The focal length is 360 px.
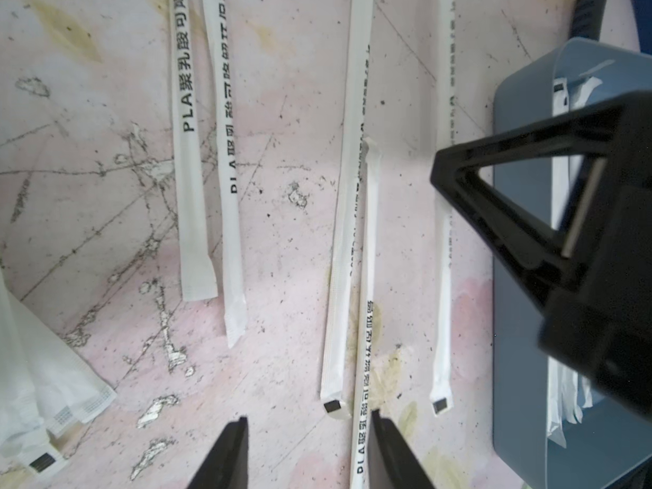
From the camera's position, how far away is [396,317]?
8.35 inches

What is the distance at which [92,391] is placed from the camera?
0.14m

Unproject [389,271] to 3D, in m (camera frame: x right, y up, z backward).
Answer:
(0.036, -0.015, -0.208)

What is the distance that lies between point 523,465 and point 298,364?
166mm

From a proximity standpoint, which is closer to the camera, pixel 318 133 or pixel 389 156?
pixel 318 133

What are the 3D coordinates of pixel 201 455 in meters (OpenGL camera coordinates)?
(-0.058, -0.092, -0.164)

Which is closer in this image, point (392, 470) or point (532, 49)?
point (392, 470)

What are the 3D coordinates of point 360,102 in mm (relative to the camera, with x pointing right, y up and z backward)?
(18, 71, -191)

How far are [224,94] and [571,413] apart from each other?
1.092 feet

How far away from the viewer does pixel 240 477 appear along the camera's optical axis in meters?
0.09

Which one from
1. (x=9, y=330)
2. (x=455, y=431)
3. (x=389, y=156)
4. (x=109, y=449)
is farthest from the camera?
(x=455, y=431)

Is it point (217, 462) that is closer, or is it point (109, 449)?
point (217, 462)

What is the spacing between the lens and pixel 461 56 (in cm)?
22.3

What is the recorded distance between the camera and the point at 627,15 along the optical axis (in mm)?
307

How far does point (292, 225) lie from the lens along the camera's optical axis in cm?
17.8

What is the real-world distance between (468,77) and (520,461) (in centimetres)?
23.3

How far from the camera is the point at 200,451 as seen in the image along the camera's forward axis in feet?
0.54

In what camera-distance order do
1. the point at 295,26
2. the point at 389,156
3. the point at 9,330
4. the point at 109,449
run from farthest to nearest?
1. the point at 389,156
2. the point at 295,26
3. the point at 109,449
4. the point at 9,330

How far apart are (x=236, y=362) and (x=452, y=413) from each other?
152mm

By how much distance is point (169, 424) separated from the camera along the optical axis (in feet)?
0.51

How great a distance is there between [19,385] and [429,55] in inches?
9.71

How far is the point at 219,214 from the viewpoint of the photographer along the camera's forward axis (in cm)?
15.9

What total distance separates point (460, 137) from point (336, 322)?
0.437 ft
